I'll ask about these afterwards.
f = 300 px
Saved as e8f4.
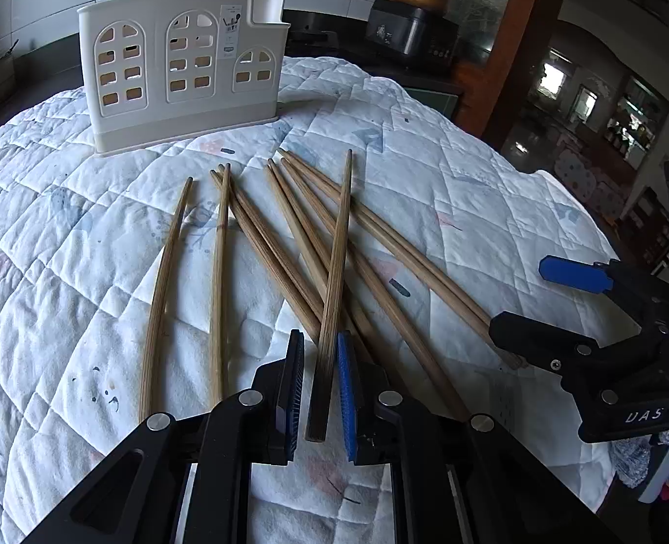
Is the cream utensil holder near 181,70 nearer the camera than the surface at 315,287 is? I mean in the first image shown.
No
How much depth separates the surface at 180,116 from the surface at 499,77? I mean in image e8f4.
547 mm
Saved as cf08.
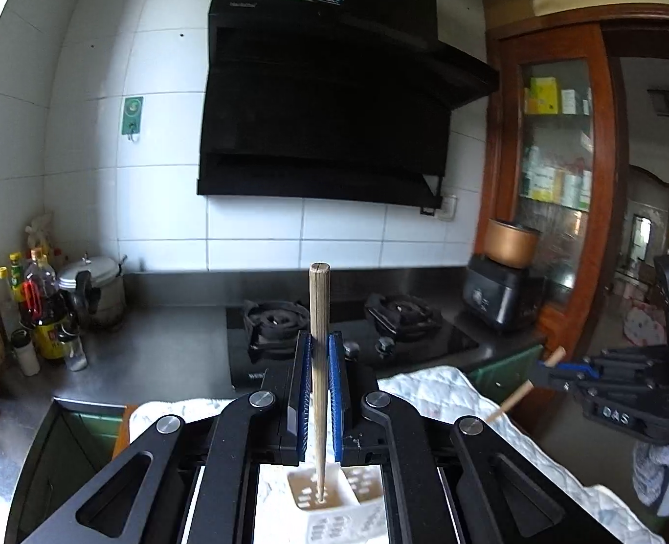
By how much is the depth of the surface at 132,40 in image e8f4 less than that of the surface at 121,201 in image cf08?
653 mm
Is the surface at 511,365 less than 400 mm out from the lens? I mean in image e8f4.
Yes
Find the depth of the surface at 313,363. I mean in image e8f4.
131 mm
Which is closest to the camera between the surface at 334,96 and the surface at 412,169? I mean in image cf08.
The surface at 334,96
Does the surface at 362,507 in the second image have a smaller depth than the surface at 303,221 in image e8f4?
No
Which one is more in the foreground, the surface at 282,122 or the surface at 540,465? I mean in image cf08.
The surface at 540,465
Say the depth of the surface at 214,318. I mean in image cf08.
888 mm
